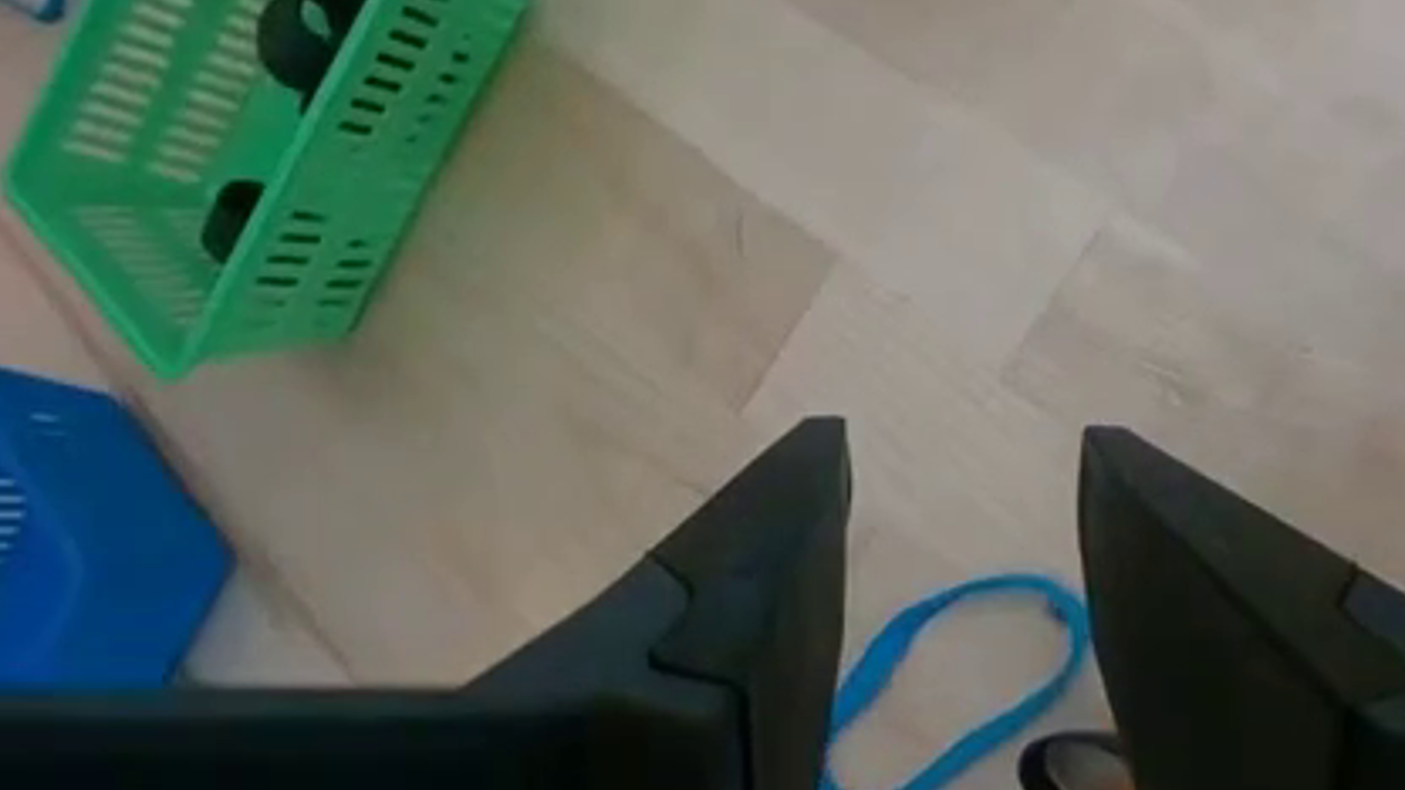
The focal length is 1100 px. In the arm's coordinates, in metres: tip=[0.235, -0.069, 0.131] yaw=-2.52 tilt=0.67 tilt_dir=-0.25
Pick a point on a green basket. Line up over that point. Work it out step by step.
Green basket: at (163, 119)
Going straight down, the gripper lands at: (1214, 447)
Gap right in the image ≈ -0.317 m
Gap up in the image ≈ 0.100 m
Image right, in the arm's axes = (cos(yaw), sin(yaw)) = (cos(-2.52), sin(-2.52)) = (-0.813, -0.582)
Image up, in the arm's axes = (-sin(yaw), cos(yaw)) = (0.582, -0.813)
Move = gap right × image right + gap up × image up = -0.317 × (-0.813, -0.582) + 0.100 × (0.582, -0.813) = (0.316, 0.103) m
New position = tip + move = (0.235, -0.069) + (0.316, 0.103) = (0.551, 0.034) m
Length of the move = √(0.316² + 0.103²) = 0.332 m
Lined up before moving (within 0.02 m)? 0.332 ≥ 0.02, so no
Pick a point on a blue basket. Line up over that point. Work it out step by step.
Blue basket: at (21, 558)
Going straight down, the gripper lands at: (1214, 447)
Gap right in the image ≈ -0.409 m
Gap up in the image ≈ -0.045 m
Image right, in the arm's axes = (cos(yaw), sin(yaw)) = (cos(-2.52), sin(-2.52)) = (-0.813, -0.582)
Image up, in the arm's axes = (-sin(yaw), cos(yaw)) = (0.582, -0.813)
Move = gap right × image right + gap up × image up = -0.409 × (-0.813, -0.582) + (-0.045) × (0.582, -0.813) = (0.306, 0.275) m
New position = tip + move = (0.235, -0.069) + (0.306, 0.275) = (0.541, 0.206) m
Length of the move = √(0.306² + 0.275²) = 0.411 m
Lined up before moving (within 0.02 m)? 0.411 ≥ 0.02, so no
